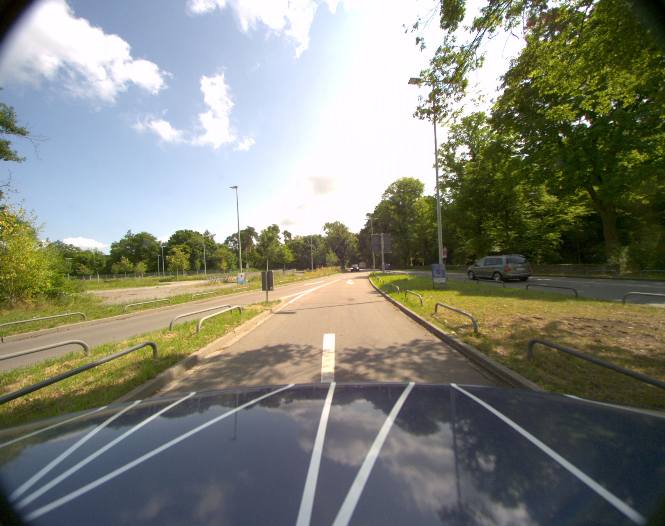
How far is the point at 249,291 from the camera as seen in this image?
15770 millimetres

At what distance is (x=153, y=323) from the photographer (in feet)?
25.8

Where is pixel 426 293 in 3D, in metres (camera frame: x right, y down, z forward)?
(4.14, 1.26, 10.47)

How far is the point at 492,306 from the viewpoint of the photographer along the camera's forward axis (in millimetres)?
7154

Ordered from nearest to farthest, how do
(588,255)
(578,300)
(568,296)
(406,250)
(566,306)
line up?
(566,306)
(578,300)
(568,296)
(588,255)
(406,250)

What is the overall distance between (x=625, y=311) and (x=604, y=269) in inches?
591

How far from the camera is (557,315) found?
565 cm

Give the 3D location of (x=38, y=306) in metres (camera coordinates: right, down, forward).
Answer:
(-13.35, 1.86, 10.56)

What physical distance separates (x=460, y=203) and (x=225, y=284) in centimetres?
2791

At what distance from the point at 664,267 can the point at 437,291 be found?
17.2 m

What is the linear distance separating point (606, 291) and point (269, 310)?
13872 mm

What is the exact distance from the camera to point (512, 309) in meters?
6.61

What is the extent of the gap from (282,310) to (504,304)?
24.5ft

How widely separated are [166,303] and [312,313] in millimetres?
8380

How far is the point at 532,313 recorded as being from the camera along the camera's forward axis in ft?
19.7

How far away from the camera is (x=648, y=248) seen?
15008 mm

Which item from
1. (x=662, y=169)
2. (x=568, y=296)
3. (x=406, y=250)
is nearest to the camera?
(x=568, y=296)

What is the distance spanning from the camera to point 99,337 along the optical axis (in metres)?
6.46

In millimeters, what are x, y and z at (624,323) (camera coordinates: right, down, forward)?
(6019, 1186, 4832)

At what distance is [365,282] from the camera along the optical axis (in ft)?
66.6

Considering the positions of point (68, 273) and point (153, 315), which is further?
point (68, 273)

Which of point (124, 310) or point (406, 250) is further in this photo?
point (406, 250)

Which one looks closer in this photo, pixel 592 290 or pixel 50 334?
pixel 50 334
